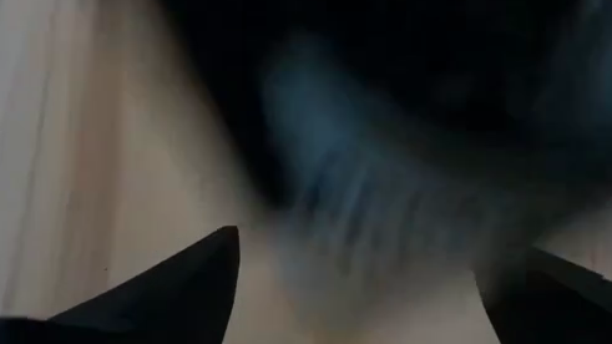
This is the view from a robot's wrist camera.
> Measure pixel (342, 339) to pixel (40, 210), straight line.
[a] 9.1 cm
[b] 19.2 cm
[c] 27.8 cm
[d] 13.2 cm
b
> Please determine how far apart pixel (153, 94) and pixel (222, 181) are.
[a] 3.9 cm
[b] 5.7 cm
[c] 8.3 cm
c
> Where along the depth axis is pixel (559, 329), counting from the camera?
[a] 11.0 cm
[b] 7.2 cm
b
